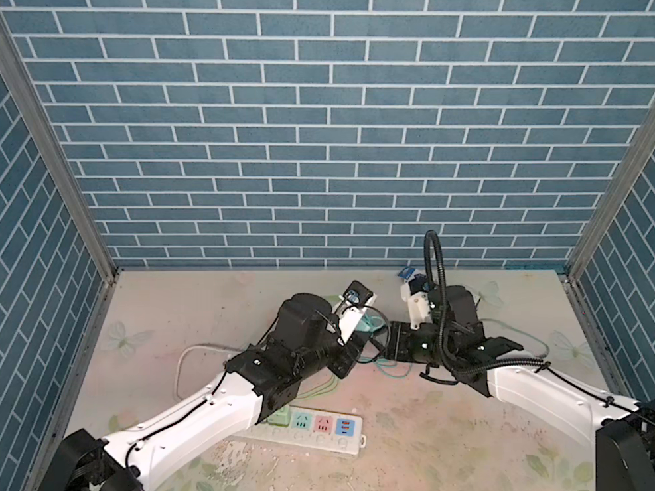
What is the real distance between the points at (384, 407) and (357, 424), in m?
0.08
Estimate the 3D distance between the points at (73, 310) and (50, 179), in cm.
28.8
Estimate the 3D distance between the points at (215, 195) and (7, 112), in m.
0.41
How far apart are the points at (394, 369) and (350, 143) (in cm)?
48.1
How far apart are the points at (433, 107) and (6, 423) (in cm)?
98.7
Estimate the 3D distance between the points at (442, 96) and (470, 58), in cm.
8.0
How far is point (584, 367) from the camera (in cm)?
106.3
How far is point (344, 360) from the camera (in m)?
0.74
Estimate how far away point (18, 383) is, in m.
0.91
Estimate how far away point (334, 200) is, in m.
1.12
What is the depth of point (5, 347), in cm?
87.5
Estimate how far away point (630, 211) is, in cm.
107.7
